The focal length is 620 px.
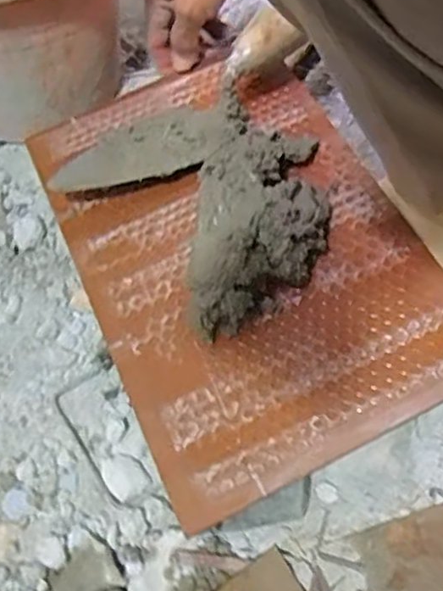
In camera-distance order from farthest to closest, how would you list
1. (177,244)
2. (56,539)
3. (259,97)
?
1. (259,97)
2. (177,244)
3. (56,539)

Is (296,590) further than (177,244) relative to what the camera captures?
No

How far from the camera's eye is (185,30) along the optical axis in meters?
0.557

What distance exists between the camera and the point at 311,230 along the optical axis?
1.504 feet

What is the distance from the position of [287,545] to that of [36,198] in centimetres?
40.6

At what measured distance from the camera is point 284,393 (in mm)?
429

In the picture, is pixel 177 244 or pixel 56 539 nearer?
pixel 56 539

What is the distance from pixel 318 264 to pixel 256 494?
0.178 m

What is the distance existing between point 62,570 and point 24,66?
1.340ft

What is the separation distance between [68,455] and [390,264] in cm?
29.1

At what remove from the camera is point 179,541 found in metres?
0.448

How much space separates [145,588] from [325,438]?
167 millimetres

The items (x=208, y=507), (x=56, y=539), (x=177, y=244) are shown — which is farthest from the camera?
(x=177, y=244)

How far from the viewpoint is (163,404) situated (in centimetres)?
44.6

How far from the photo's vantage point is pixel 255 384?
0.437 m

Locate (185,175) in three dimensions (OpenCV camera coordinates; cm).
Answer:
(-3.0, -10.2, 54.1)

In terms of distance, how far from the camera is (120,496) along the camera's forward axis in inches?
18.47

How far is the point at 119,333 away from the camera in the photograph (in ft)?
1.570

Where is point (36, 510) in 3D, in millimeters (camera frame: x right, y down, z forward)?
(-137, 162, 474)

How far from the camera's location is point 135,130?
22.35 inches

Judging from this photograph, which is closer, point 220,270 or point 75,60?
point 220,270

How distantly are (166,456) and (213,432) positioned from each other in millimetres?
35

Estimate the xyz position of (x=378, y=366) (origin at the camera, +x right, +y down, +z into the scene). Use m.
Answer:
(0.109, 0.050, 0.419)
